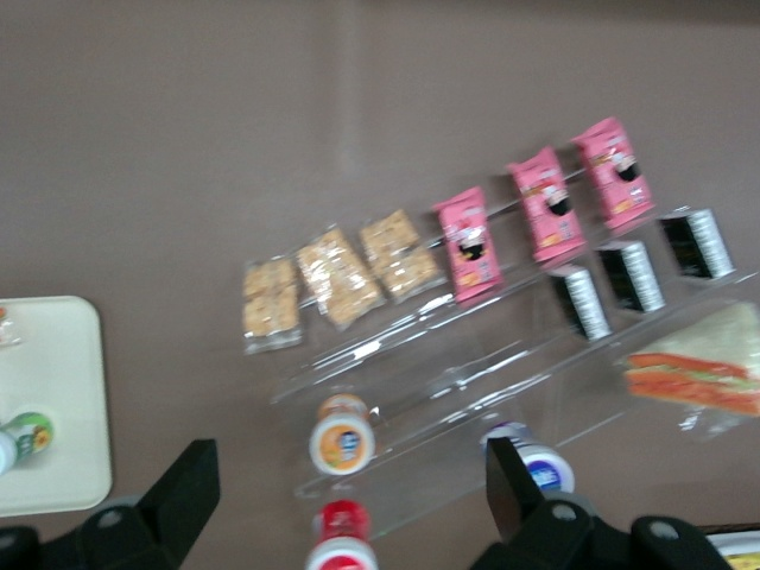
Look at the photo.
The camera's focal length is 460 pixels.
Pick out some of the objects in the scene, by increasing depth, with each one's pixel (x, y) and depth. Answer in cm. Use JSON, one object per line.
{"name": "wrapped sandwich", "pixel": [714, 361], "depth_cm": 38.0}
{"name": "red and white bottle", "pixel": [342, 526], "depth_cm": 40.0}
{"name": "cracker packet", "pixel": [271, 321], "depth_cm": 52.7}
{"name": "pink snack packet", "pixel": [475, 268], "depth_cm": 53.2}
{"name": "pink snack packet", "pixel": [556, 229], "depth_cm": 53.6}
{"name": "pink snack packet", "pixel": [606, 151], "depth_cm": 53.8}
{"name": "cracker packet", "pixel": [343, 289], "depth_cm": 54.7}
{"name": "cracker packet", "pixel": [396, 254], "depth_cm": 55.1}
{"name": "white tray", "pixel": [56, 369], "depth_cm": 56.4}
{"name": "clear plastic display stand", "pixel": [438, 373], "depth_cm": 60.0}

